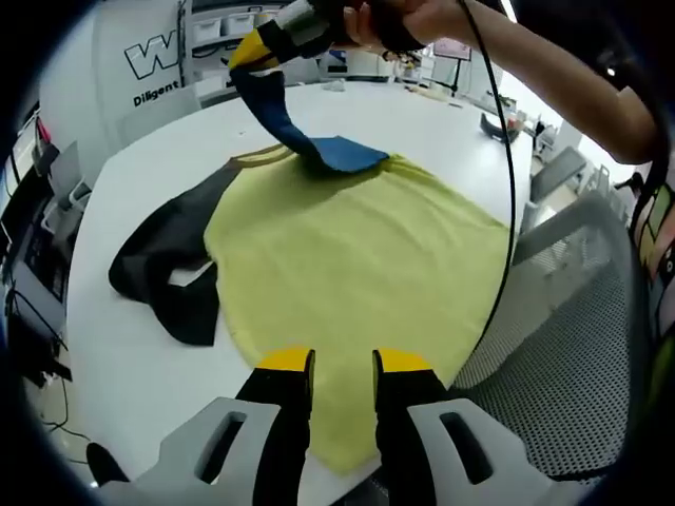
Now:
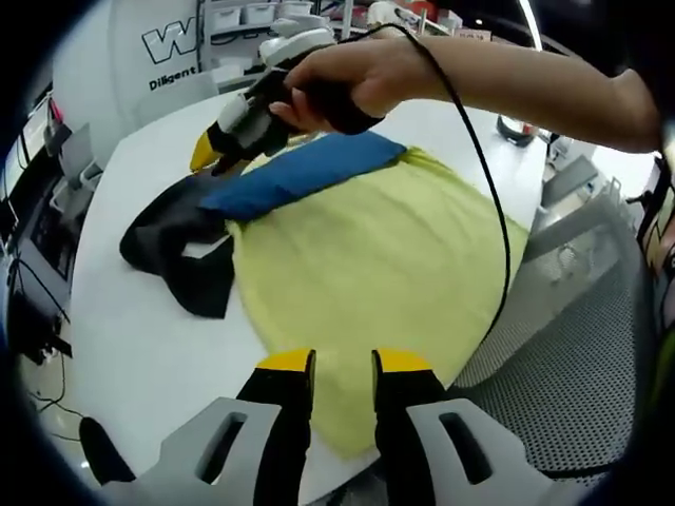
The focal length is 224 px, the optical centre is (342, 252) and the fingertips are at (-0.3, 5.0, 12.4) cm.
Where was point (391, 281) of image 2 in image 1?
[376, 295]
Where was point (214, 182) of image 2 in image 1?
[197, 206]
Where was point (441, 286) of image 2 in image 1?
[428, 296]
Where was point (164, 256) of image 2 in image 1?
[151, 284]
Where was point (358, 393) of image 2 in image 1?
[349, 408]
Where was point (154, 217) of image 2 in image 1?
[140, 244]
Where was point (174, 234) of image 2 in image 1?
[160, 260]
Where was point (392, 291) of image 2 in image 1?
[378, 304]
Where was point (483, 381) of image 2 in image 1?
[480, 383]
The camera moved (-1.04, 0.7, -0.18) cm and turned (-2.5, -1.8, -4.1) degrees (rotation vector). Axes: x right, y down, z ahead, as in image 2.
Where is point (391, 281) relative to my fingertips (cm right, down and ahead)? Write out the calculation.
Match in image 1: (376, 295)
Lens distortion: small
With the camera's turn undone = (376, 295) rotated by (2.5, 1.8, 4.1) degrees = (380, 288)
Disparity in x = 380 - 391 = -11 px
Pixels from centre = 380 - 342 = 38 px
Depth = (focal length · move right - pixels from centre · move ahead) / disparity = (224 · (-1.04) - 38 · (-0.18)) / (-11) = (-232.96 - (-6.84)) / (-11) = -226.12 / (-11) = 20.6 cm
Right of the camera = (x - centre x) · depth / focal length = (391 - 342) · 20.6 / 224 = 4.5 cm
Down from the camera = (y - centre y) · depth / focal length = (281 - 252) · 20.6 / 224 = 2.7 cm
Offset = (right, down, depth) - fingertips = (4.5, 2.7, 20.6) - (-0.3, 5.0, 12.4) = (4.8, -2.3, 8.2) cm
Is that point where the fingertips would close? no
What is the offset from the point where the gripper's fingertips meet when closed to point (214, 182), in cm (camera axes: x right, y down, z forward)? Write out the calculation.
Match in image 1: (197, 206)
Lens distortion: too large to triangulate
Estimated depth ≈ 26.2 cm
Right of the camera ≈ -17.6 cm
Down from the camera ≈ -9.7 cm
Offset = (right, down, depth) - fingertips = (-17.6, -9.7, 26.2) - (-0.3, 5.0, 12.4) = (-17.3, -14.7, 13.8) cm
Is that point where the fingertips would close? no
